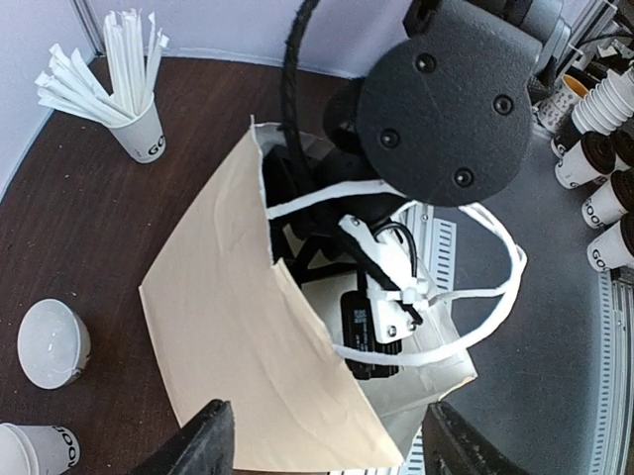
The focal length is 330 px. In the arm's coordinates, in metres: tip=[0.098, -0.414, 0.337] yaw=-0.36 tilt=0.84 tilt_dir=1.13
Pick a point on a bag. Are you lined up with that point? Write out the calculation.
Bag: pixel (239, 335)
Going straight down, the gripper lands at: (319, 407)
Gap right in the picture: about -0.045 m
Gap up in the picture: about 0.038 m
Picture right, in the arm's axes = (cos(yaw), sin(yaw)) = (cos(-0.36), sin(-0.36)) = (0.936, -0.352)
Picture up, in the arm's axes = (-sin(yaw), cos(yaw)) = (0.352, 0.936)
Move = gap right * picture right + gap up * picture up = -0.045 * (0.936, -0.352) + 0.038 * (0.352, 0.936) = (-0.029, 0.051) m
Target = tip + move = (0.098, -0.414) + (-0.029, 0.051) = (0.069, -0.363) m
Distance to move = sqrt((-0.029)^2 + 0.051^2) = 0.059 m
Lined up (within 0.02 m)? 0.059 >= 0.02, so no
